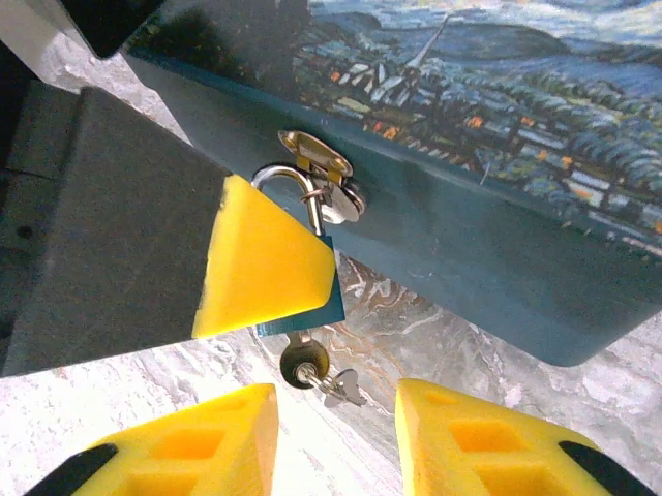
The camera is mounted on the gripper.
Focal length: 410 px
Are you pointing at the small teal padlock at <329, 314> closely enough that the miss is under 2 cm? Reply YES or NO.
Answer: YES
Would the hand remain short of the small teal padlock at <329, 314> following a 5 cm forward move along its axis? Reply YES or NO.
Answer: NO
